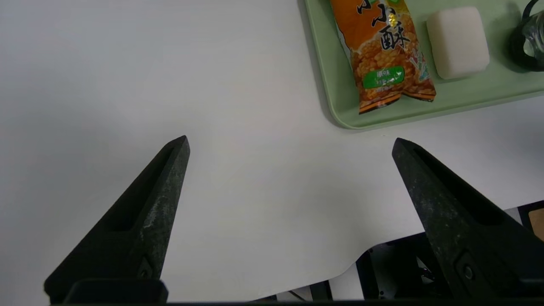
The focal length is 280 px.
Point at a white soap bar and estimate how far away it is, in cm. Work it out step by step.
Position in the image: (454, 24)
Edge pixels: (432, 47), (485, 36)
Size in pixels = sqrt((485 - 432)^2 + (47 - 36)^2) = 54 px
Real size ≈ 6.5 cm
Depth = focal length * real size / size in pixels = 280 * 6.5 / 54 = 33.7 cm
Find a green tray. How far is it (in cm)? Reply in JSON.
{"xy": [503, 85], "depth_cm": 36.9}
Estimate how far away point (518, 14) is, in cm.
38.2
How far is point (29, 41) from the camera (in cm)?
30.5
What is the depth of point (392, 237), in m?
0.33
